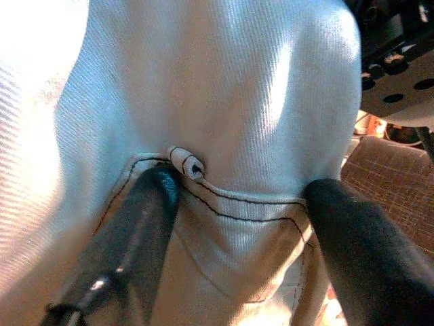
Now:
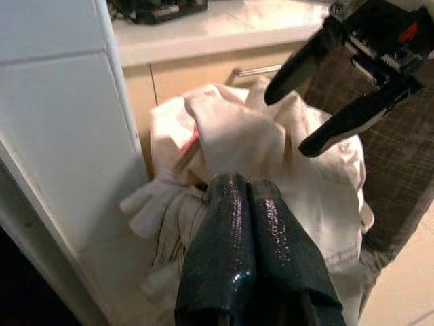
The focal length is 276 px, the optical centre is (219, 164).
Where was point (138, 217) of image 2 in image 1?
out of view
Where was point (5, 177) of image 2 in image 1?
out of view
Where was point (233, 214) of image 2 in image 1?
on the gripper
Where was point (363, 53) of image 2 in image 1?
moved
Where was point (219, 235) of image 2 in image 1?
on the gripper
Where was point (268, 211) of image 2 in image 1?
on the gripper
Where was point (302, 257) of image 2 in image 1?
on the gripper
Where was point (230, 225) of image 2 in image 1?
on the gripper
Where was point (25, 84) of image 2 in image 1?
out of view
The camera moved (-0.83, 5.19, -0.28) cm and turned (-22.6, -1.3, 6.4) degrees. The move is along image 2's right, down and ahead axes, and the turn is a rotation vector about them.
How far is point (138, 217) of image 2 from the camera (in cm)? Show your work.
Same point in image 1: out of view, so can't triangulate
Estimated depth ~ 32.3 cm
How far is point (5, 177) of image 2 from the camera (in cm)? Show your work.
Same point in image 1: out of view, so can't triangulate
Estimated depth ~ 31.0 cm
